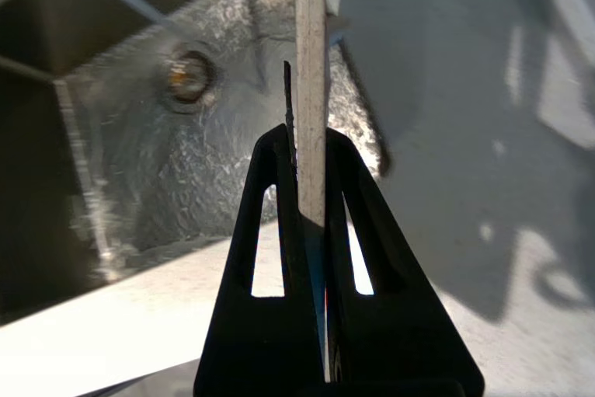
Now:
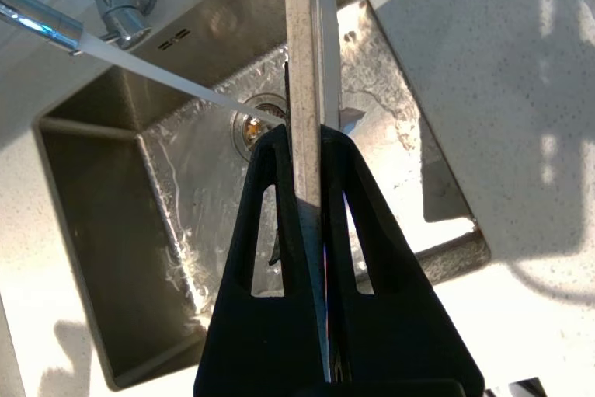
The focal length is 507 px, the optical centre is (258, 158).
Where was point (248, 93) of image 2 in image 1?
[175, 40]
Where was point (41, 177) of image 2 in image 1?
out of view
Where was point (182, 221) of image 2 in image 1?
[97, 171]
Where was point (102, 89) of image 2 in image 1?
[15, 17]
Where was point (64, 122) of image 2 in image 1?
out of view
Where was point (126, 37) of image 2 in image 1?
out of view
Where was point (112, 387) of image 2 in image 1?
out of view
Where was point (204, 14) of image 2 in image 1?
out of view
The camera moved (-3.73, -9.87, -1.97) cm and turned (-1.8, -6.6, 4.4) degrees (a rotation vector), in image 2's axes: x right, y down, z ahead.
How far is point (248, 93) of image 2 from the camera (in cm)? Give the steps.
In image 1: (175, 40)
Lens distortion: small
Without the rotation = (175, 40) rotated by (1.8, 6.6, -4.4) degrees = (224, 29)
Parallax in y = 29 - 93 = -64 px
Pixels from centre = 29 - 158 = -129 px
Depth = (focal length * move down - pixels from centre * move ahead) / parallax = (507 * (-9.87) - (-129) * (-1.97)) / (-64) = (-5004.09 - 254.13) / (-64) = -5258.22 / (-64) = 82.2 cm
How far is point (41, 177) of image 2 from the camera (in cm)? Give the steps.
In image 1: out of view, so can't triangulate
Depth by eye ~ 72.6 cm
